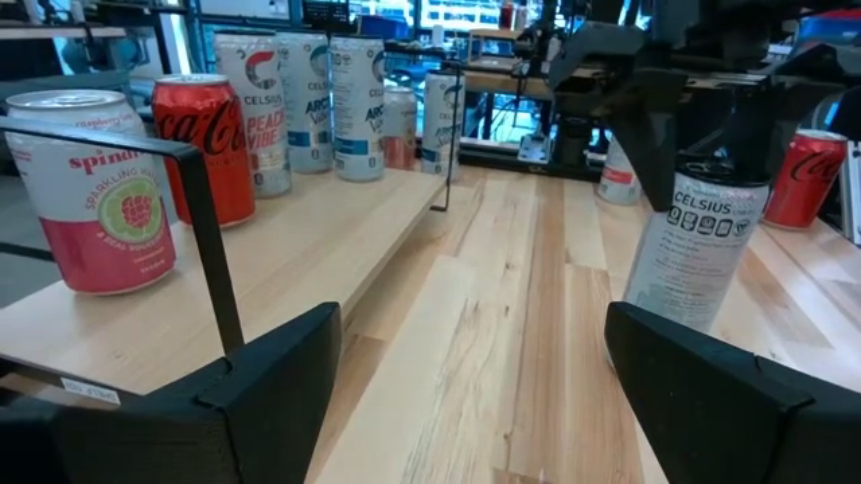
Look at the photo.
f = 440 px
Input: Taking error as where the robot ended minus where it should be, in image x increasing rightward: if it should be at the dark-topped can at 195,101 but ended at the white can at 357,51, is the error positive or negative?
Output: Positive
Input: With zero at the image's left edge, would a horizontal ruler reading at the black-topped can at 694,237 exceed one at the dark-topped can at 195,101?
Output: Yes
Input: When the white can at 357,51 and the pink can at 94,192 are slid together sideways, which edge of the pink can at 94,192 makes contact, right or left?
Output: Right
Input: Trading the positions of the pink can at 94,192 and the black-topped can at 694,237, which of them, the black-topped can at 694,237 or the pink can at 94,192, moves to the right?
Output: The pink can
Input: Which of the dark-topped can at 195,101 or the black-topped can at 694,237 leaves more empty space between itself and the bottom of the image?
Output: The dark-topped can
